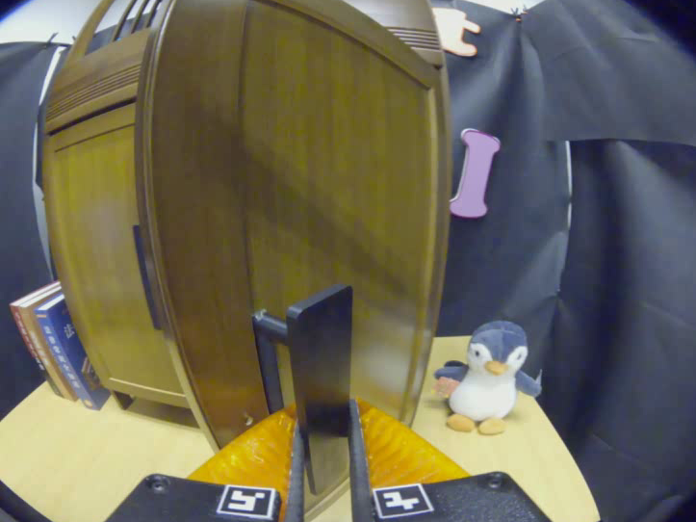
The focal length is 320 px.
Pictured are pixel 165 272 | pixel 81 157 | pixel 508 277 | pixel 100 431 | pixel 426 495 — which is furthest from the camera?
pixel 508 277

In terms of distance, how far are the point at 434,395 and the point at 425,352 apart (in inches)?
10.96

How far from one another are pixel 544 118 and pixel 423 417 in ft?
3.50

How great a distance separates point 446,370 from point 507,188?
0.65m

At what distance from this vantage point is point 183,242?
0.10 m

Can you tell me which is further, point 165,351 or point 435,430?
point 435,430

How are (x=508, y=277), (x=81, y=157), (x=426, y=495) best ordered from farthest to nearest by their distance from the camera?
(x=508, y=277) → (x=81, y=157) → (x=426, y=495)

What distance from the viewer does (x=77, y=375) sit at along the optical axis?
39.3 cm

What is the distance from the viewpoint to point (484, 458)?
1.240 ft

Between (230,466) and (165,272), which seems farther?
(165,272)

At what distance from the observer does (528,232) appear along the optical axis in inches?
33.51

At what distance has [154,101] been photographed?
0.08 m

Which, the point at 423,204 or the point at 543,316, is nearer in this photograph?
the point at 423,204

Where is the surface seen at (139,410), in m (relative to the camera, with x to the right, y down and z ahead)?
(-0.438, 0.352, 0.458)

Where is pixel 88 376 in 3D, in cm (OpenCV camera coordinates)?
(-54.5, 26.4, 42.3)

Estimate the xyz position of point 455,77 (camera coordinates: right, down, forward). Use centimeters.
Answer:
(34.2, -64.5, 73.9)

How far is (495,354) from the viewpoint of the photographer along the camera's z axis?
41.8 centimetres

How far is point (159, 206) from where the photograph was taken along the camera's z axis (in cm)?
9.3

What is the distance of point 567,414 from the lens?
2.223 ft

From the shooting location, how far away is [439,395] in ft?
1.84

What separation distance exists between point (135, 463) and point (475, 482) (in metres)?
0.58

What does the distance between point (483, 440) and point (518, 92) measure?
1.11 m

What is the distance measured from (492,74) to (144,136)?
107.7cm
